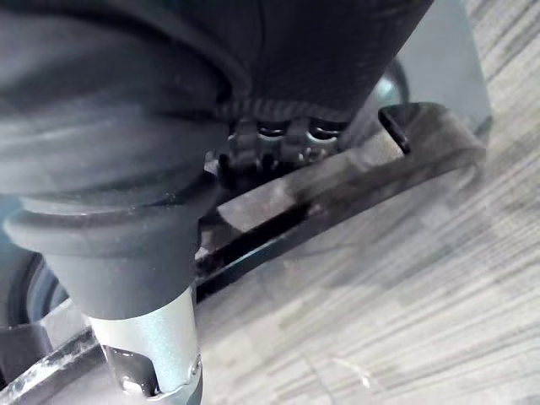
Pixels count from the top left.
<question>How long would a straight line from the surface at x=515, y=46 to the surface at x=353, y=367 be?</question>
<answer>Roughly 738 millimeters in a straight line.</answer>
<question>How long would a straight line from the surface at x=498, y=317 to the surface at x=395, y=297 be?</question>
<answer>Roughly 173 millimeters in a straight line.</answer>
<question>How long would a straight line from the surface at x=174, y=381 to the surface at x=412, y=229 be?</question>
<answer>Roughly 564 millimeters in a straight line.</answer>
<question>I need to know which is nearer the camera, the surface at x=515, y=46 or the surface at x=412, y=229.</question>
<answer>The surface at x=515, y=46 sits closer.</answer>
